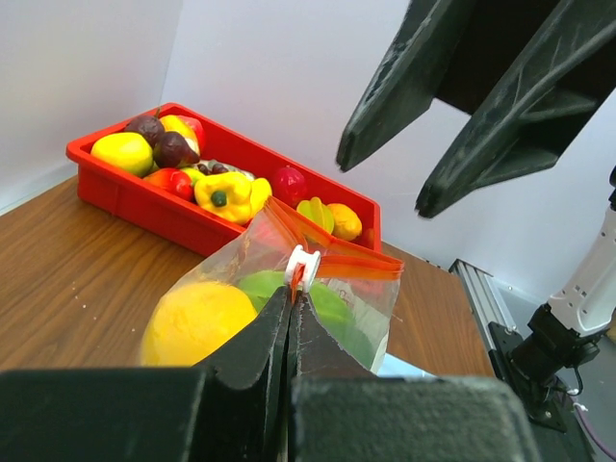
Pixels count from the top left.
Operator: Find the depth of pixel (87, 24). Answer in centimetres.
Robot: Roughly 46.4 centimetres from the viewpoint.
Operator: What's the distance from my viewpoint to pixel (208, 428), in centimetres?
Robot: The depth is 3.8 centimetres.
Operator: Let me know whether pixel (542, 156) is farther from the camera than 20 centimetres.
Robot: no
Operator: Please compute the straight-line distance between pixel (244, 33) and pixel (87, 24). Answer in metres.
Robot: Close to 0.296 metres.
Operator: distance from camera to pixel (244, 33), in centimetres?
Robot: Maybe 69.0 centimetres.
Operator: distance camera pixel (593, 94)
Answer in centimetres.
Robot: Roughly 12.8 centimetres from the viewpoint.
